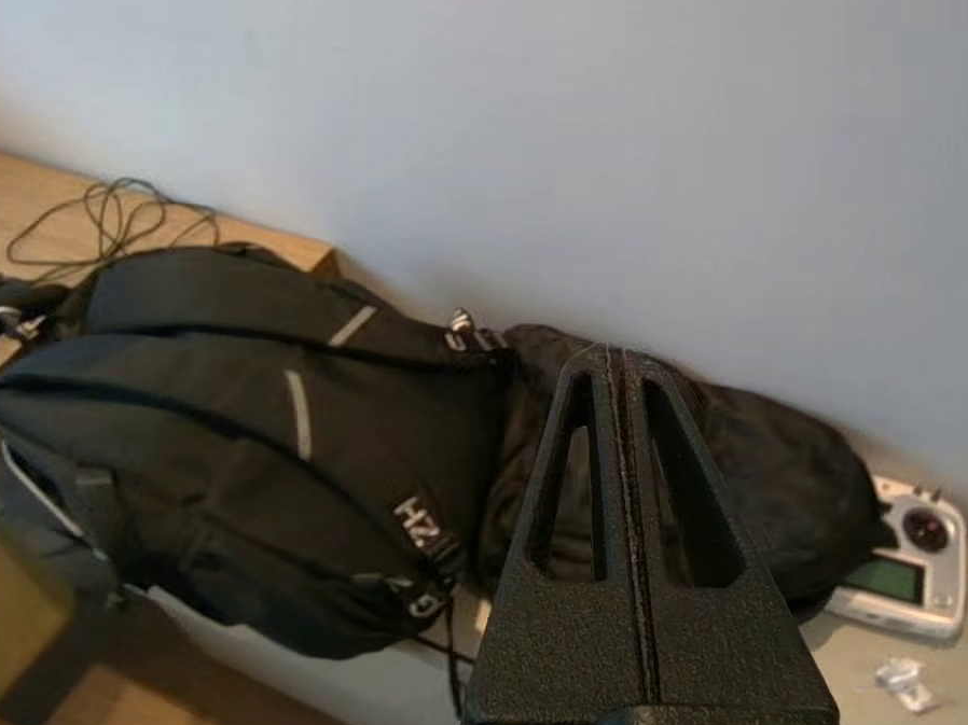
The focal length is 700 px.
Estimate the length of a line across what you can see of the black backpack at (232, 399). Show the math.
Physical size: about 30.5 cm
Edges: (163, 587), (283, 261)
Size in the image = sqrt((283 - 163)^2 + (587 - 261)^2) = 347 px
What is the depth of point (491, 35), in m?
0.568
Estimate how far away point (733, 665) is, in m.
0.073
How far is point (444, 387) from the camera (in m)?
0.670
